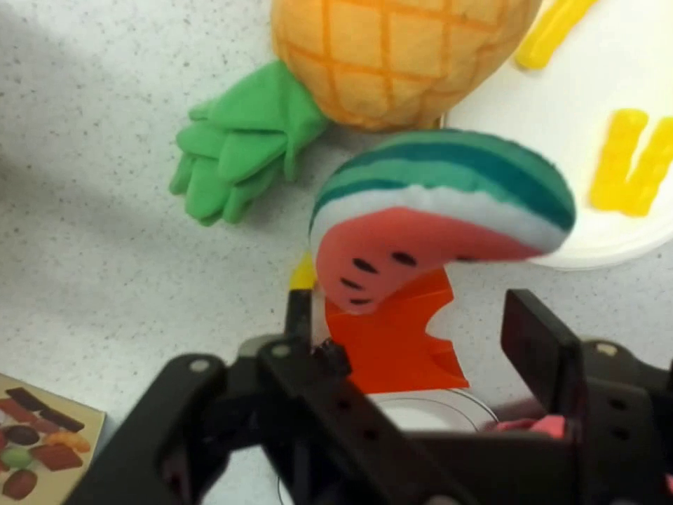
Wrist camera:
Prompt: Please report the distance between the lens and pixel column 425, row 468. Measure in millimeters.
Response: 77 mm

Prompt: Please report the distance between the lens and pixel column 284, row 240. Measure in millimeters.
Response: 276 mm

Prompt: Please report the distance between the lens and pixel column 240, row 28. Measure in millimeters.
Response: 223 mm

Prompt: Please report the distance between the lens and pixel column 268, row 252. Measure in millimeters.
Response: 278 mm

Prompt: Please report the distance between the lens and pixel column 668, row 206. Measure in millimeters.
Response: 298 mm

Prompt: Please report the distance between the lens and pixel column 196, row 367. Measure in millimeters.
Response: 112 mm

